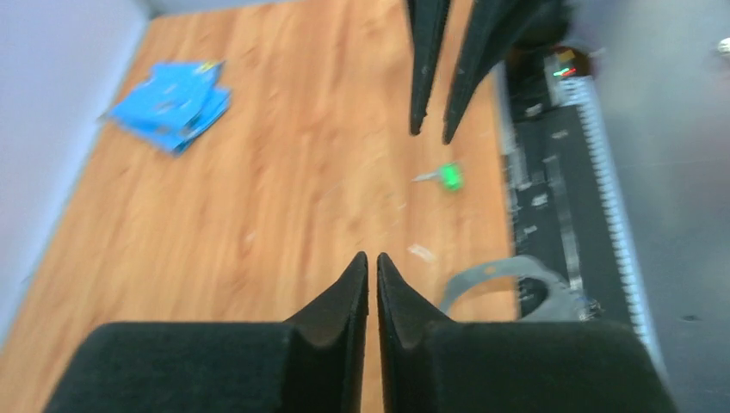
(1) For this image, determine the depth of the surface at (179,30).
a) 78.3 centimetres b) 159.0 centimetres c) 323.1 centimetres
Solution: a)
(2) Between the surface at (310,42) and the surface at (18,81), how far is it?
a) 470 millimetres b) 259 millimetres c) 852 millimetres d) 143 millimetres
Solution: a)
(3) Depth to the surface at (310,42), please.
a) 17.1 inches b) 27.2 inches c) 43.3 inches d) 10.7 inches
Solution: b)
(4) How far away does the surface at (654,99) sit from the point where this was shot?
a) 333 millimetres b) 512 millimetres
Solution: b)
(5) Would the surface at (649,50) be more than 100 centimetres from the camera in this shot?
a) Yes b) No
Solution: b)
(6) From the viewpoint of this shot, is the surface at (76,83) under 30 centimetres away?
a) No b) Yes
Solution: a)
